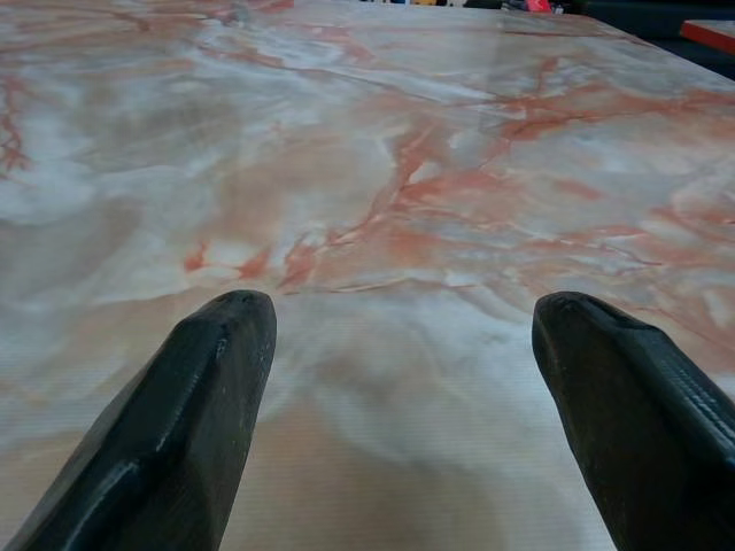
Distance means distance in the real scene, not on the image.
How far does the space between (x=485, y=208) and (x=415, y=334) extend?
97mm

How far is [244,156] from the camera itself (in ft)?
0.835

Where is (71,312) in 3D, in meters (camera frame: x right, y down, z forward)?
(-0.101, 0.012, 0.158)

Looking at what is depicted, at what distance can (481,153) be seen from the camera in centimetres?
27.7

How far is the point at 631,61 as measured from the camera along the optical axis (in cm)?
48.1

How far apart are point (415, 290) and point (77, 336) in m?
0.116

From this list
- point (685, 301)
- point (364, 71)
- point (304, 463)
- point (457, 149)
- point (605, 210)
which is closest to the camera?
point (304, 463)

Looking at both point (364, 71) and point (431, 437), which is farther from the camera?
point (364, 71)

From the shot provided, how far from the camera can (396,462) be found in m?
0.123

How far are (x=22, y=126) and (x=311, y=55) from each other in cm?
23.9

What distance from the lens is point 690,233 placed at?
0.727 feet

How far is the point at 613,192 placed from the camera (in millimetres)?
250

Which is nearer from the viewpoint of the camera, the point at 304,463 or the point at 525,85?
the point at 304,463

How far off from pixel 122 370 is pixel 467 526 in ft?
0.355

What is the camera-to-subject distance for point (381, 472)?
120mm

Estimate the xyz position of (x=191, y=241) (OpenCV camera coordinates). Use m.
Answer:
(-0.073, -0.014, 0.192)

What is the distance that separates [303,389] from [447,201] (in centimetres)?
13.0

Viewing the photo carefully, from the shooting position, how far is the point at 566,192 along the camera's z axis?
0.809ft

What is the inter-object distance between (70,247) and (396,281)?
13.2 cm

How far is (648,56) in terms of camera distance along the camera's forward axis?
0.505m

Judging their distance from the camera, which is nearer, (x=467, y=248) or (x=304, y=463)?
(x=304, y=463)

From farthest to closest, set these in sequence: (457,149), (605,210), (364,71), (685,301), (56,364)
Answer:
(364,71), (457,149), (605,210), (685,301), (56,364)

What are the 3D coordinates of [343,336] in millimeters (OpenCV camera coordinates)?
(-8, 20, 156)
